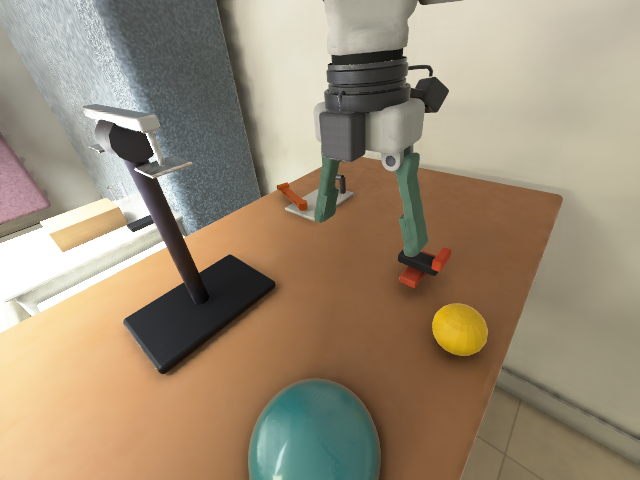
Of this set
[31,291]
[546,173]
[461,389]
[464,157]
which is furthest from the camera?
[31,291]

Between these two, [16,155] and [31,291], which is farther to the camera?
[16,155]

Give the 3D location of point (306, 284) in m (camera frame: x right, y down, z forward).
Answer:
(-0.021, 0.068, 0.433)

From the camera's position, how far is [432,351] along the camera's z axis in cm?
32.7

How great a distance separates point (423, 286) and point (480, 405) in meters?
0.162

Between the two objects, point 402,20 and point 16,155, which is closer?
point 402,20

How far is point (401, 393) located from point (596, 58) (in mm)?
679

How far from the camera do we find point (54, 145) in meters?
2.144

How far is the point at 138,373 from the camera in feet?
1.101

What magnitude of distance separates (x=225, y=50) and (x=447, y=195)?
0.945m

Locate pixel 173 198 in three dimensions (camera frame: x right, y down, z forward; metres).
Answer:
(-0.570, -0.162, 1.108)

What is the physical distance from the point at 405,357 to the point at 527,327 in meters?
0.772

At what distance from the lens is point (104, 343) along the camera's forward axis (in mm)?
375

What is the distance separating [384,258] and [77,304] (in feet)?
1.595

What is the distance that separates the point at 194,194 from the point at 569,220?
1170mm

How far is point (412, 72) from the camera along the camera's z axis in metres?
0.728

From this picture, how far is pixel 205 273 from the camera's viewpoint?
0.451 m

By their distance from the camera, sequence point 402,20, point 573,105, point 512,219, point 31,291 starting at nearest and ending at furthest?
point 402,20 < point 512,219 < point 573,105 < point 31,291

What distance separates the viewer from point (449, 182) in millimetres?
671

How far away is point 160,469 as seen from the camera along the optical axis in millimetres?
256

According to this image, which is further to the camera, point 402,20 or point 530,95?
point 530,95

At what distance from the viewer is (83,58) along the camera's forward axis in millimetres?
1004

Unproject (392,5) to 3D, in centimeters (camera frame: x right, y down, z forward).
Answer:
(4.6, -15.0, 18.2)
